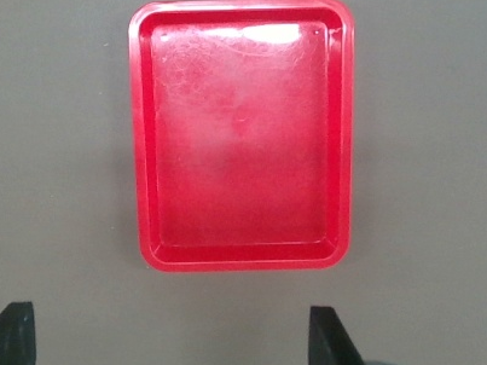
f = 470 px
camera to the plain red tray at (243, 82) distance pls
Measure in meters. 0.583 m
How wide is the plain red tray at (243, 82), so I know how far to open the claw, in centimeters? 26.1 cm
